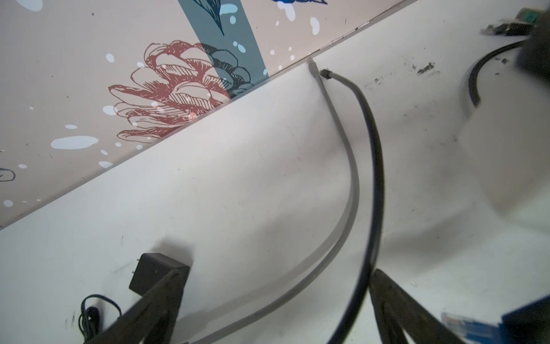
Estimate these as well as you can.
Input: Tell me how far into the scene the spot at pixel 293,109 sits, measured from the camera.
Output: 298 millimetres.
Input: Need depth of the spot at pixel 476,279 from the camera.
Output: 151 millimetres.
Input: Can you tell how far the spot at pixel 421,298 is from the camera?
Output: 154 millimetres.
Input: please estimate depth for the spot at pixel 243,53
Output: 350 millimetres.
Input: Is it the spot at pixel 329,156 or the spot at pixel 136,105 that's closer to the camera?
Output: The spot at pixel 329,156.
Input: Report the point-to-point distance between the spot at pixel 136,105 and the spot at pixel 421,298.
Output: 455 millimetres.
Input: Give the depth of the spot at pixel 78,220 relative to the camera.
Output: 311 millimetres.
